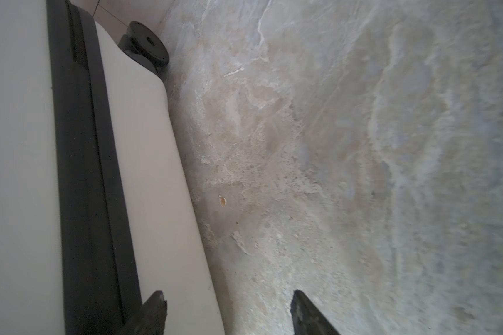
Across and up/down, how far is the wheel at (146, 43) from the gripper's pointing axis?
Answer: left: 9.8 cm, up: 13.3 cm
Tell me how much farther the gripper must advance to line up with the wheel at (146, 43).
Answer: approximately 25.8 cm
